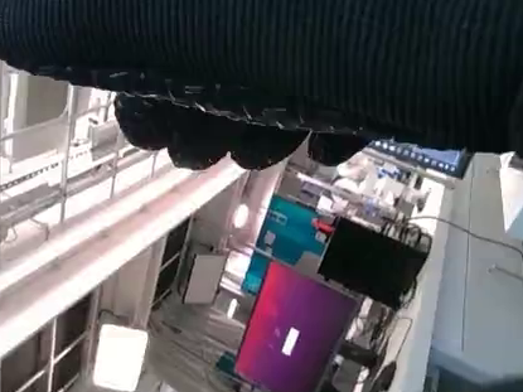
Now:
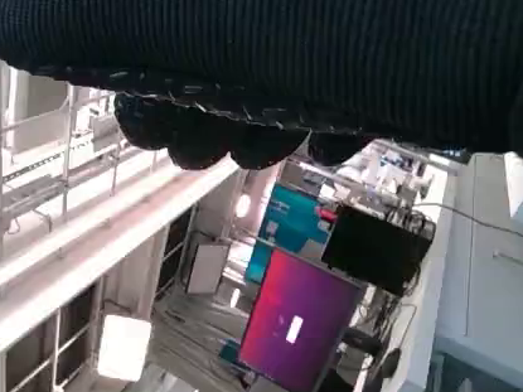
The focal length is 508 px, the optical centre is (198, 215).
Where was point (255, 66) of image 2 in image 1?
on the gripper
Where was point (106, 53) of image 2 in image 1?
on the gripper
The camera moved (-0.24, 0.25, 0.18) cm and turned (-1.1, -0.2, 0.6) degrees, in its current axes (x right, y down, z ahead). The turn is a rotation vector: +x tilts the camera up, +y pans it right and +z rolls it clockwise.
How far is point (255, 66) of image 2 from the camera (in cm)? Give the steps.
Same point in image 1: it moves with the camera, so can't triangulate
Depth ≈ 6.1 cm
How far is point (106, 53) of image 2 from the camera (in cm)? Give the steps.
Same point in image 1: it moves with the camera, so can't triangulate
Depth ≈ 6.9 cm
